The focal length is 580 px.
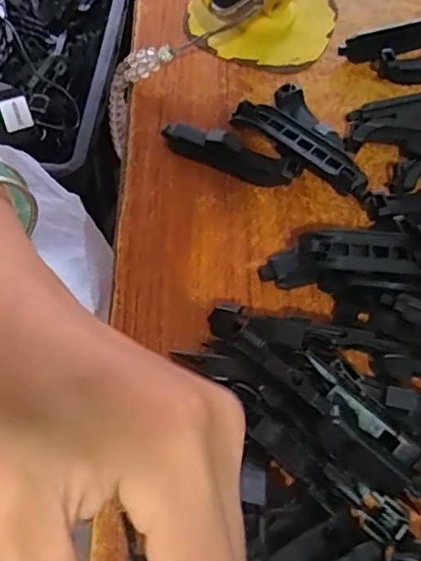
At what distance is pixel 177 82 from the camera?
33.3cm

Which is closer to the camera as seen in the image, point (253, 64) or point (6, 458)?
point (6, 458)

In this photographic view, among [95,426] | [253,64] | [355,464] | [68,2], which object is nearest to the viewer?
[95,426]

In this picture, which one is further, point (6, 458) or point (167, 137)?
point (167, 137)

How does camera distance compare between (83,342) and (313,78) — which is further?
(313,78)

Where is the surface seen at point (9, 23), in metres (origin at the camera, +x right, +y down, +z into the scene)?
(-0.289, -0.368, 0.789)

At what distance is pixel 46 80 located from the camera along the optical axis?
30.36 inches

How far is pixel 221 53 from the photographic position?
0.344m

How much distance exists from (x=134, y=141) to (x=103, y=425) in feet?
0.662

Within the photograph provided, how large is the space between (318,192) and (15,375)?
0.661ft

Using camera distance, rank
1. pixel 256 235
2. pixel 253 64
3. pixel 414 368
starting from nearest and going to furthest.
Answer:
1. pixel 414 368
2. pixel 256 235
3. pixel 253 64

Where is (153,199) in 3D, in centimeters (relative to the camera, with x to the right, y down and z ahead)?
(-3.0, -4.3, 30.1)

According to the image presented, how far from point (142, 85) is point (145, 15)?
0.066m

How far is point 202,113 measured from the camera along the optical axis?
1.053ft

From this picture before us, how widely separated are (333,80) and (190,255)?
147mm

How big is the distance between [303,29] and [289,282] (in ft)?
0.585

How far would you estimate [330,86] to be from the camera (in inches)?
13.33

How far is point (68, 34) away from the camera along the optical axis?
78.9 cm

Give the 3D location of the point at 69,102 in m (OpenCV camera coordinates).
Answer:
(-0.189, -0.239, 0.751)

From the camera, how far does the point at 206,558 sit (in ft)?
0.436

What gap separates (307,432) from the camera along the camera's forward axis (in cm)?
23.2

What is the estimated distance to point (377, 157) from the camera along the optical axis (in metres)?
0.317

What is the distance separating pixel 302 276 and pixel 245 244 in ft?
0.112
